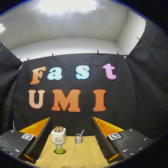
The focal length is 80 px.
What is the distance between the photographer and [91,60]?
3.588 ft

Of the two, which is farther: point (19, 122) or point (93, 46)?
point (93, 46)

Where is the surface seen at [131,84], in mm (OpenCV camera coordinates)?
(660, 8, 899)

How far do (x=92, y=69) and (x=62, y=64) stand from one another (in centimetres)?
44.8

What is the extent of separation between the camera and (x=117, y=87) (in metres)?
0.897

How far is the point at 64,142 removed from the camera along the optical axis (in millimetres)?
477

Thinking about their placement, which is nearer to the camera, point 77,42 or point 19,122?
point 19,122

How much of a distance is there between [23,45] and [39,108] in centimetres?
297.4

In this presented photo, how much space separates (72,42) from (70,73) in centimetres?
162.7

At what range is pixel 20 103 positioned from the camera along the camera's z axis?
809 mm

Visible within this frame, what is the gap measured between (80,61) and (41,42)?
6.656 ft

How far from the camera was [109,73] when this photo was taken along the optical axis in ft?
3.214

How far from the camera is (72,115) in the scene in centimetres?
76.6

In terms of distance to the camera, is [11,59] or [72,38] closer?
[11,59]

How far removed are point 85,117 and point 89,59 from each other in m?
0.906

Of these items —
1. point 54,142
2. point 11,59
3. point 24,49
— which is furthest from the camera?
point 24,49

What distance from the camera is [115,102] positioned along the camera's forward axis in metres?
0.819

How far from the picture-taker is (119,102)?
82.0 cm

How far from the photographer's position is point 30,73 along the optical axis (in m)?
1.035

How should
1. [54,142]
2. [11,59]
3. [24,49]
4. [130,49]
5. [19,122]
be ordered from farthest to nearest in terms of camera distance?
[24,49] > [130,49] > [11,59] > [19,122] > [54,142]

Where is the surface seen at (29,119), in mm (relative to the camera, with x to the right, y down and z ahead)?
(-723, 560, 736)

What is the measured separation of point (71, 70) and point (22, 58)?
1.988 meters

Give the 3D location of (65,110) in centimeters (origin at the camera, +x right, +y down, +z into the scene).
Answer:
(-19.6, 33.8, 78.4)
